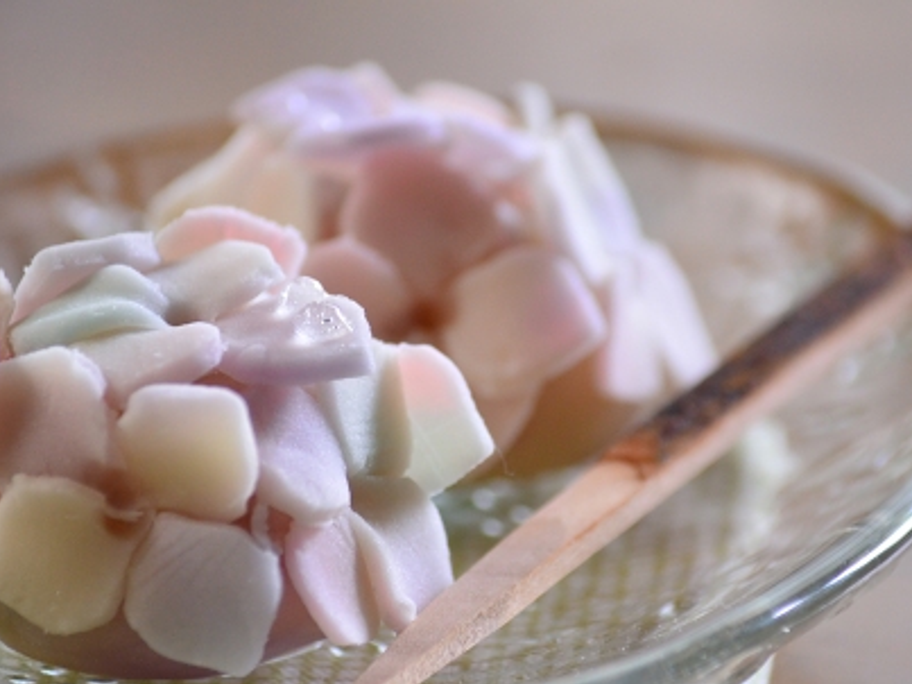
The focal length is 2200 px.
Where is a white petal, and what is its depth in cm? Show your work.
Pixel: (57, 556)
Endpoints: (12, 481), (102, 623)
Size in the image = sqrt((102 - 12)**2 + (623 - 481)**2) = 168 px
Real size ~ 1.3 cm
Depth = focal length * real size / size in the image = 2200 * 1.3 / 168 = 17.0 cm
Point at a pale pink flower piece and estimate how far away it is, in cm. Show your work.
Pixel: (424, 216)
Endpoints: (354, 184), (496, 250)
Size in the image = sqrt((496 - 354)**2 + (250 - 184)**2) = 157 px
Real size ~ 1.6 cm
Depth = focal length * real size / size in the image = 2200 * 1.6 / 157 = 22.4 cm
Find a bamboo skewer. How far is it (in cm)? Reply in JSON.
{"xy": [682, 440], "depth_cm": 20.4}
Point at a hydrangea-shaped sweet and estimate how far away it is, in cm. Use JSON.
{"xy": [182, 456], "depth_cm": 16.7}
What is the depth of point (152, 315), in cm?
17.3
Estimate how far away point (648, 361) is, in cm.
22.4
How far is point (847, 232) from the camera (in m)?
0.260
